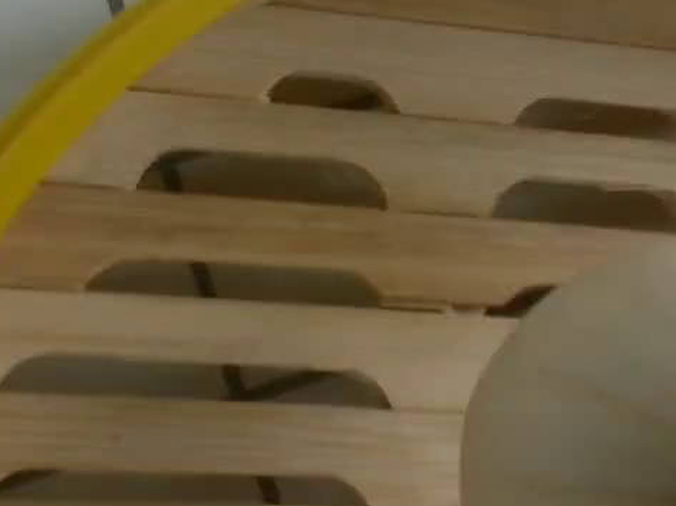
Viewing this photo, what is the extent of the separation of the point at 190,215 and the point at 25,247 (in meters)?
0.023

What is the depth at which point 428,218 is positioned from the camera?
188mm

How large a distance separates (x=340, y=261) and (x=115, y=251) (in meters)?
0.032

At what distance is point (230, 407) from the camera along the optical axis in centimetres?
17.7

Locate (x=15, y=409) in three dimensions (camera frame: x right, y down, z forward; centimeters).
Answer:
(-4.2, 2.1, 16.8)

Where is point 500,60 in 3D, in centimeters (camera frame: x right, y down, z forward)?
(2.4, -2.8, 19.3)

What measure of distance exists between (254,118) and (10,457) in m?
0.057

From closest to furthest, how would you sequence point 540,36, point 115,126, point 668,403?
point 668,403, point 115,126, point 540,36

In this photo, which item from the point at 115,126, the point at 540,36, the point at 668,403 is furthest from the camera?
the point at 540,36

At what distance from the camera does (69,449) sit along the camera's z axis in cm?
16.9

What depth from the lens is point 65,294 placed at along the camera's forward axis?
6.76 inches

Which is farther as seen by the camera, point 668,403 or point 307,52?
point 307,52

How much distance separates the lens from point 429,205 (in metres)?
0.188

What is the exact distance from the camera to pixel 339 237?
0.605ft

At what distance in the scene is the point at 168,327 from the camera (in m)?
0.176

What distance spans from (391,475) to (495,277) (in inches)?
1.29

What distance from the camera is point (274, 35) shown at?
18.2 cm

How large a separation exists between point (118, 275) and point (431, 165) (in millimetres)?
48

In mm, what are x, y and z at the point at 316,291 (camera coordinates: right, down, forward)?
(-3, 6, 185)

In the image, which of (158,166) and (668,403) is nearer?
(668,403)

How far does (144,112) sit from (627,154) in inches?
2.88

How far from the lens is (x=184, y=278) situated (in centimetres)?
18.4

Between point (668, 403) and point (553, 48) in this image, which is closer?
point (668, 403)
